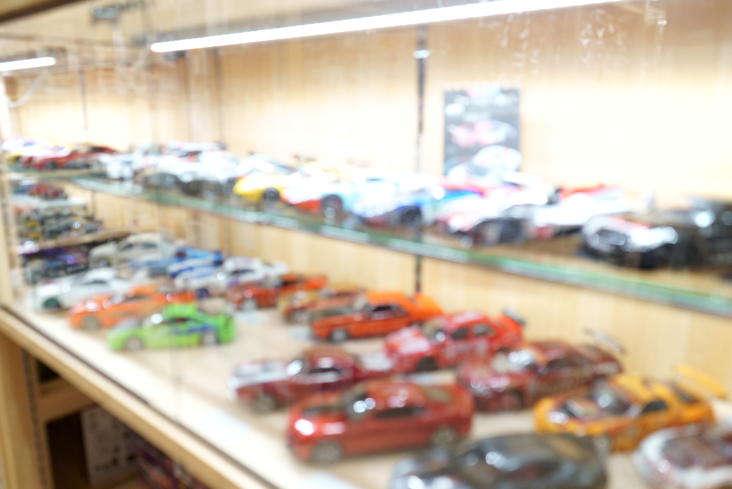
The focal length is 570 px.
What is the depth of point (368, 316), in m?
1.169
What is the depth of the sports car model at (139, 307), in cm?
125.3
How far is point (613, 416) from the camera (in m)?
0.794
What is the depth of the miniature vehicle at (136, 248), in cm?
172.6
